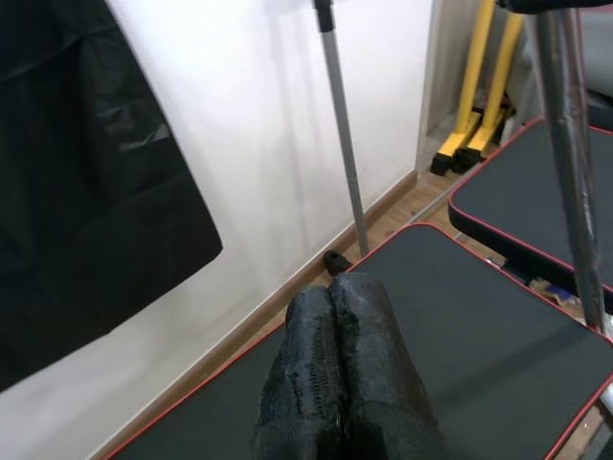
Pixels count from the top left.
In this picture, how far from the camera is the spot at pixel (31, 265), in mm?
470 mm.

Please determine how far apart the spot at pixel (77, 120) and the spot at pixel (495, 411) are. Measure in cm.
55 cm.

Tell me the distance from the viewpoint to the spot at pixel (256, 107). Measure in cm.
69 cm.

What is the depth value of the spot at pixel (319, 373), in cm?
7 cm.

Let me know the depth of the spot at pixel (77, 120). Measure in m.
0.43 m.

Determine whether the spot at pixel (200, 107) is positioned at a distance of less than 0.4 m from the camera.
No.

